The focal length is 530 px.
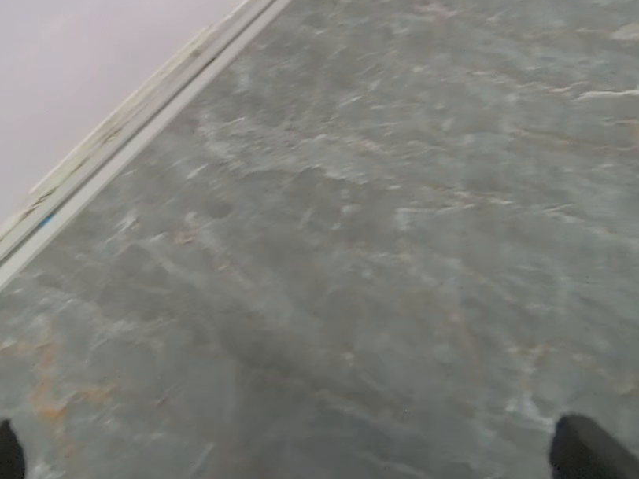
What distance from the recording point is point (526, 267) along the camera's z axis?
244 millimetres

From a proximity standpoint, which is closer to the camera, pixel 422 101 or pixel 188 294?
pixel 188 294

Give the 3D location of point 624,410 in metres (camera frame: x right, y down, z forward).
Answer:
(0.109, 0.055, 0.214)

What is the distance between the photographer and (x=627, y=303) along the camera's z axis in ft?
0.778

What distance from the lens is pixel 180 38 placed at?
1.175 ft

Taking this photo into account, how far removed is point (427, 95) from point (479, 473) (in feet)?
0.593

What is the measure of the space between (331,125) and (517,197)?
0.098 metres

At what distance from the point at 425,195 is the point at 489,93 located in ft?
0.275

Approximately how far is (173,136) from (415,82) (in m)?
0.142

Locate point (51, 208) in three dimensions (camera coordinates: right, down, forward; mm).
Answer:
(-157, -18, 299)

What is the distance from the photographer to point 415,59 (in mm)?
318

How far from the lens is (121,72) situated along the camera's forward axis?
324 millimetres

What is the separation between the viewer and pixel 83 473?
0.640ft

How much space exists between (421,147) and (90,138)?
8.08 inches

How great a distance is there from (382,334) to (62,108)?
219mm

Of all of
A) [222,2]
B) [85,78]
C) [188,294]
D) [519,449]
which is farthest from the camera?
[222,2]

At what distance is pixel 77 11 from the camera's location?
277 mm

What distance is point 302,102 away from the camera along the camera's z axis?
29.6 cm

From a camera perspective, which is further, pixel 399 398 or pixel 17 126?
pixel 17 126

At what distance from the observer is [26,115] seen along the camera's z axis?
0.278 m

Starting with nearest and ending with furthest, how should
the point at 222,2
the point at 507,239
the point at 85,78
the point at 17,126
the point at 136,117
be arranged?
the point at 507,239 → the point at 17,126 → the point at 85,78 → the point at 136,117 → the point at 222,2

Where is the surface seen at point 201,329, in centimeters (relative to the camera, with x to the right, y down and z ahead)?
(-4.9, 3.3, 22.4)

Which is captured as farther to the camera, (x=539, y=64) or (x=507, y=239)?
(x=539, y=64)
